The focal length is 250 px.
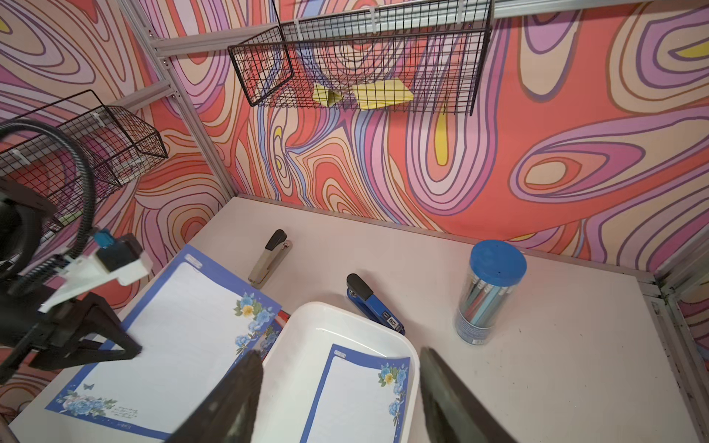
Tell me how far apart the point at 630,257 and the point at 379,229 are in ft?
1.79

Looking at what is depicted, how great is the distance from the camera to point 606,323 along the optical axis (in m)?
0.46

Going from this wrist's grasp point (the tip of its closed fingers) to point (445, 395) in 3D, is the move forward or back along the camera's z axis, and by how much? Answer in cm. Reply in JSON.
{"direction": "back", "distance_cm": 2.7}

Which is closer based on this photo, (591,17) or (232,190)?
(591,17)

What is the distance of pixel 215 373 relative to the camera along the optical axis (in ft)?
1.17

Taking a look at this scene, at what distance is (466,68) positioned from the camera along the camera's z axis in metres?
0.43

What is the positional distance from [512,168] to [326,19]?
0.45 metres

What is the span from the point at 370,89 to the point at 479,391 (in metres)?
0.50

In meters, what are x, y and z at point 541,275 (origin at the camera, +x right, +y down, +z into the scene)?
(0.434, 0.111, 0.538)

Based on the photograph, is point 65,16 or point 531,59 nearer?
point 531,59

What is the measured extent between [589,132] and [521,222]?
0.21 meters

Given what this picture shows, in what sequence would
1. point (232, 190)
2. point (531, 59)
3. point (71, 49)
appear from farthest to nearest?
point (232, 190) > point (71, 49) > point (531, 59)

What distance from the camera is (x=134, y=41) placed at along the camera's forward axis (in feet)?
2.09

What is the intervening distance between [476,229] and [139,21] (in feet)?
3.24

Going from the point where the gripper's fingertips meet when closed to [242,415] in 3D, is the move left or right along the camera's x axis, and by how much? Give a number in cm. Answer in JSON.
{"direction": "left", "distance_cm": 3.3}

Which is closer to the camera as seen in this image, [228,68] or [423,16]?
[423,16]

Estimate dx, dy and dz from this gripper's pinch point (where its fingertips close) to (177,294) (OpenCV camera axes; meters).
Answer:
(-0.226, 0.043, 0.243)

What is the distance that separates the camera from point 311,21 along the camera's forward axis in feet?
1.47

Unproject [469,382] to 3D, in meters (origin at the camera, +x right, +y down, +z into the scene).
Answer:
(0.220, 0.259, 0.426)

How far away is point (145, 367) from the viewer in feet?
1.08

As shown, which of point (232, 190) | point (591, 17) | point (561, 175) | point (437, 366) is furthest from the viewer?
point (232, 190)

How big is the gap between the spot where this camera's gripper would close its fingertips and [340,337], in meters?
0.45

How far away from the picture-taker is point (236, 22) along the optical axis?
54.6cm

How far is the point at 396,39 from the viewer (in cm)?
44.2

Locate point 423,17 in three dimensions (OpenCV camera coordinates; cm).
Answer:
(12.5, -29.3, 38.1)

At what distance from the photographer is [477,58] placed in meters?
0.41

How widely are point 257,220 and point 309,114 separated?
1.210ft
